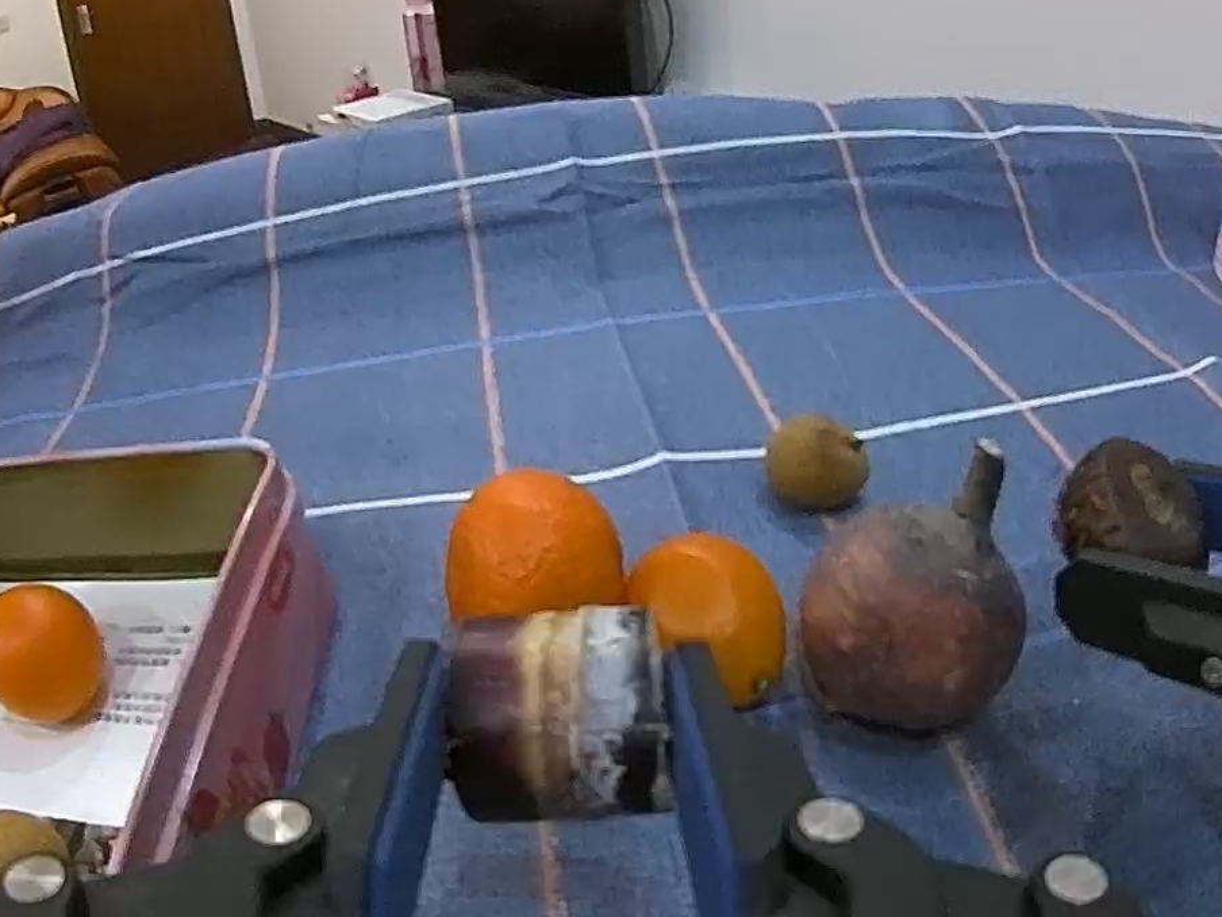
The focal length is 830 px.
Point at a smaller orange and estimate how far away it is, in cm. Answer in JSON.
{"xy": [34, 640], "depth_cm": 17.0}
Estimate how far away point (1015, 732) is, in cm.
15.7
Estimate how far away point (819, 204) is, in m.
0.35
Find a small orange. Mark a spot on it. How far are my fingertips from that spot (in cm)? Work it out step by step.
Where the fingertips would meet: at (553, 671), depth: about 13.1 cm
Small orange: at (702, 591), depth: about 16.9 cm
Ahead = object depth - fingertip depth = 16.9 - 13.1 = 3.8 cm
Right of the fingertips: about 3.1 cm
Down from the fingertips: about -0.7 cm
Straight-line distance = sqrt(ahead^2 + right^2 + down^2) = sqrt(3.8^2 + 3.1^2 + (-0.7)^2) = 5.0 cm
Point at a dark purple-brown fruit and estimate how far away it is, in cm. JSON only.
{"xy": [913, 621], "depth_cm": 14.4}
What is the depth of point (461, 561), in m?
0.17
